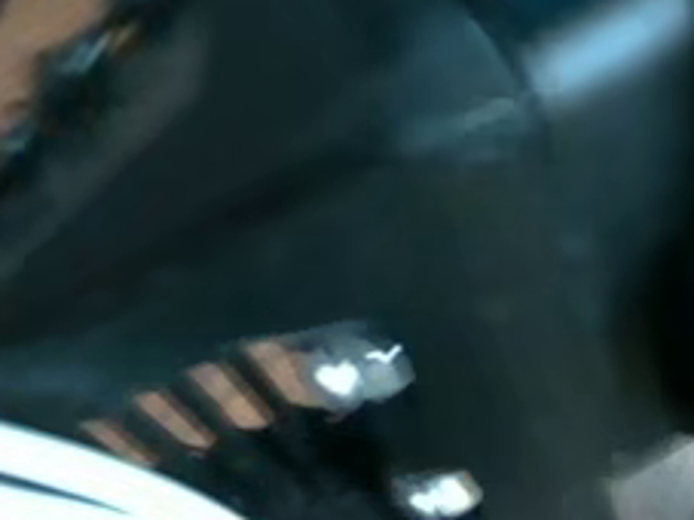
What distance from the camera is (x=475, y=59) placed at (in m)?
0.044

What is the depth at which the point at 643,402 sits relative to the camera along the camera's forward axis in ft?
0.222

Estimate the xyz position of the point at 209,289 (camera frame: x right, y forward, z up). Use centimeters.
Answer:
(-0.7, 5.2, -0.2)

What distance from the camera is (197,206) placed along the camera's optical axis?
0.049m

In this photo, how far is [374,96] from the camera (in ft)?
0.149

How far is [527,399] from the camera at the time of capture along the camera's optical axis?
2.47 inches

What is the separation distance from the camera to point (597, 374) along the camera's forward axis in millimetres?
63

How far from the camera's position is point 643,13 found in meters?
0.045

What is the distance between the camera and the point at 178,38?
0.050 m

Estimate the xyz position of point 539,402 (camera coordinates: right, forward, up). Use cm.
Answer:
(1.2, 6.3, -0.9)

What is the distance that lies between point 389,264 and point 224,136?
0.43 inches

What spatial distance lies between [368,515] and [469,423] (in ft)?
0.057

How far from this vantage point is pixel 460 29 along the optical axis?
4.4 centimetres

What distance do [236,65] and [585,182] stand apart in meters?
0.018

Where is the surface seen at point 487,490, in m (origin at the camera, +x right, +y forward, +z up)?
(0.010, 0.072, -0.017)
